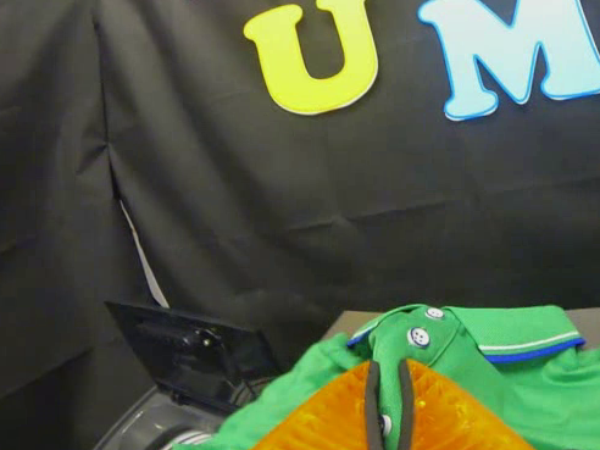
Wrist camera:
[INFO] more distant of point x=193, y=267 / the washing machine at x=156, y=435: point x=193, y=267
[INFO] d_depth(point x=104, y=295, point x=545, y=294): 24.6 cm
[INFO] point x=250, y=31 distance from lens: 88.4 cm
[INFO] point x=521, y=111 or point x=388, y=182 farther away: point x=388, y=182
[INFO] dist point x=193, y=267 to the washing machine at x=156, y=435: 58.1 cm
